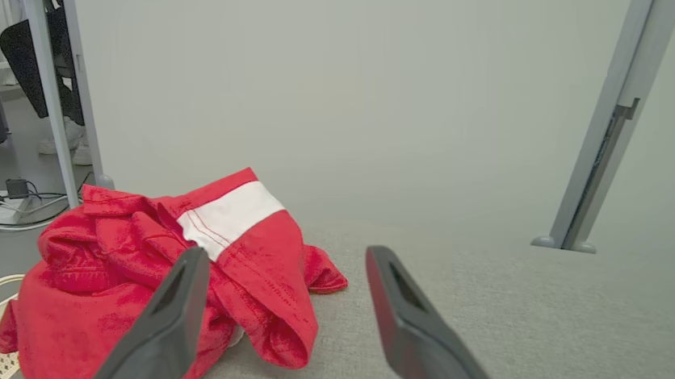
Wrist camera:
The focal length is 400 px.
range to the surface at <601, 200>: 759 mm
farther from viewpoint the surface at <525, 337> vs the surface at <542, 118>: the surface at <542, 118>
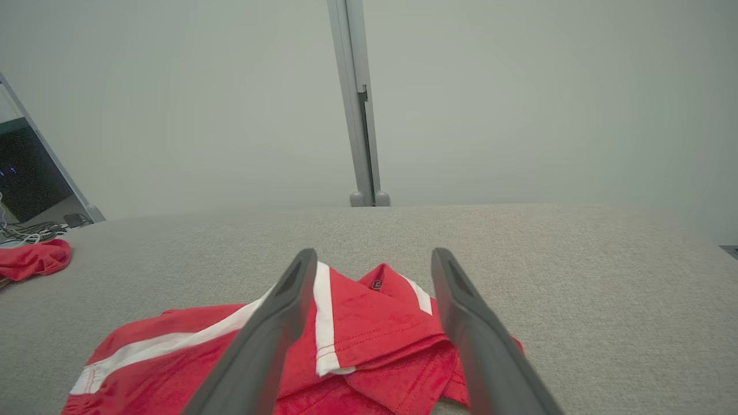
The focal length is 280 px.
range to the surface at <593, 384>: 194 mm
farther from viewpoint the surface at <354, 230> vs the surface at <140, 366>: the surface at <354, 230>
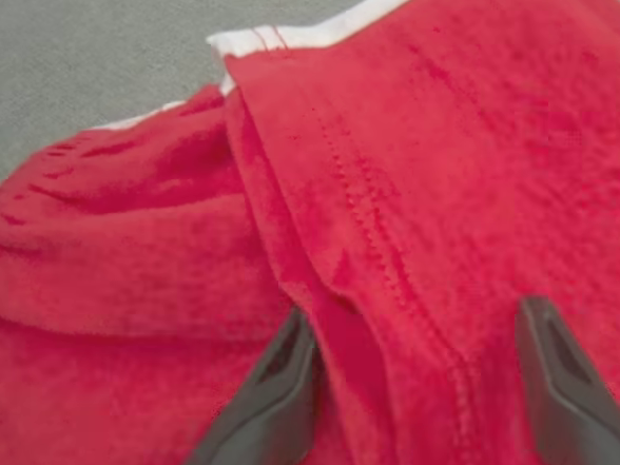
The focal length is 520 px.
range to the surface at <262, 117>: 124 mm
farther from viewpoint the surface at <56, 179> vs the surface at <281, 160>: the surface at <56, 179>
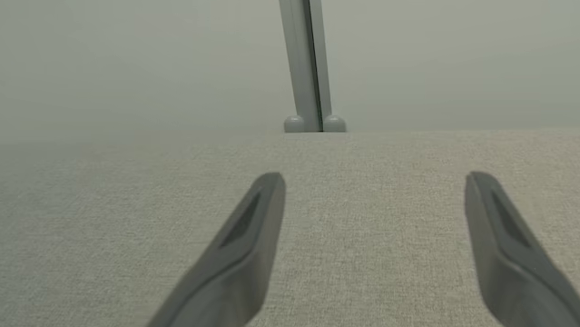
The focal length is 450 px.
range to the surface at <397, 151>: 415 mm
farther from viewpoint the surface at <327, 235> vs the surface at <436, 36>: the surface at <436, 36>
